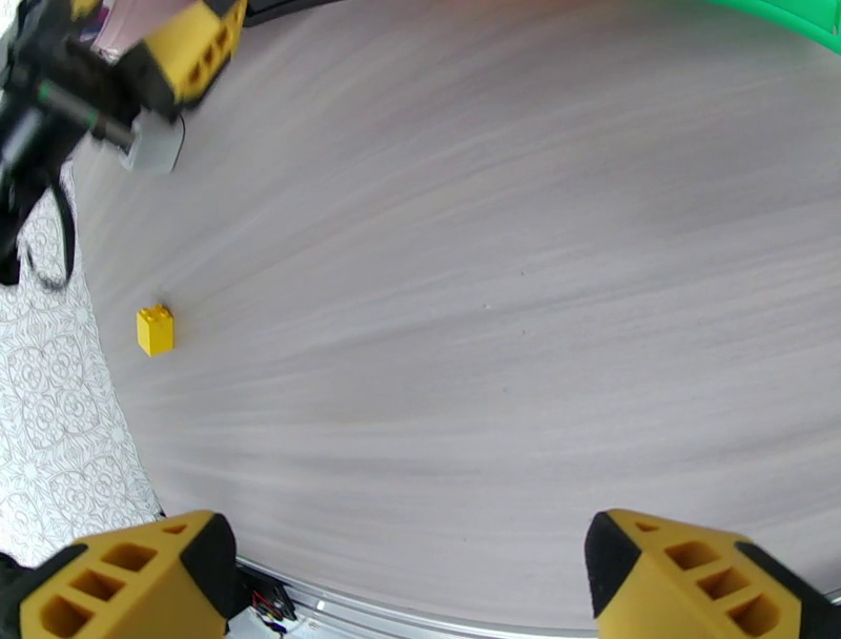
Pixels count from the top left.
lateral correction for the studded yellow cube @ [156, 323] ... left
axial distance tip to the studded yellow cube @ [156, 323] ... 29cm
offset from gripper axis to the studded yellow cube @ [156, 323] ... 26cm to the left and 9cm down
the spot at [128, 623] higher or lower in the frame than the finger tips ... lower
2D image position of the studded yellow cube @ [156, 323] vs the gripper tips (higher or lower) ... higher
